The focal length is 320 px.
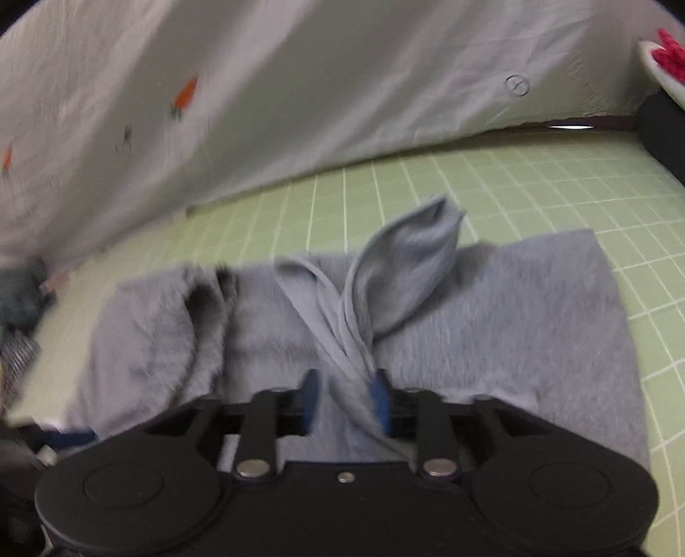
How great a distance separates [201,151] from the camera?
38.5 cm

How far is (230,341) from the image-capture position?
23.2cm

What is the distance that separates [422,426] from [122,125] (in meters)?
0.54

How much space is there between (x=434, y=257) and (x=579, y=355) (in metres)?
0.11

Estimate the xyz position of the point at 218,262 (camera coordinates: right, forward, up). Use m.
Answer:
(-0.146, 0.334, 0.037)

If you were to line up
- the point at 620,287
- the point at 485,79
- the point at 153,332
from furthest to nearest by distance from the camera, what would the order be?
the point at 485,79 → the point at 153,332 → the point at 620,287

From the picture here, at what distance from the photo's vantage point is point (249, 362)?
0.721ft

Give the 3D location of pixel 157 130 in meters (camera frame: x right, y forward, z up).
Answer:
(-0.283, 0.361, 0.245)

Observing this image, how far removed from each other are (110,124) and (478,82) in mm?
521

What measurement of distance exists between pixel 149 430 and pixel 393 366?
129mm

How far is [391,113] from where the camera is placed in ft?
1.16

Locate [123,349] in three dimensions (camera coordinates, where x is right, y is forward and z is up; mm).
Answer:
(-221, 252, -52)

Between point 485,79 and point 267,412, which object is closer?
point 267,412

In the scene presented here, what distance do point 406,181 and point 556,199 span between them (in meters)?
0.17

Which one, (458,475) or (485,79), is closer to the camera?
(458,475)

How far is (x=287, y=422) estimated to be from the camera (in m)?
0.09

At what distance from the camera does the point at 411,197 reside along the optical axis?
32.3cm

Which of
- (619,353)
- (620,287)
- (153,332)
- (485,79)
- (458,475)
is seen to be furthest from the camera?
(485,79)

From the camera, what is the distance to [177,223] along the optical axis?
17.71 inches

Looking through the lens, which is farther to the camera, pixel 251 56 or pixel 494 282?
pixel 251 56

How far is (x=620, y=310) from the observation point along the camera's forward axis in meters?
0.16

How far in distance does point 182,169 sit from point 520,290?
0.46 m

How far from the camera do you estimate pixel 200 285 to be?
241 mm
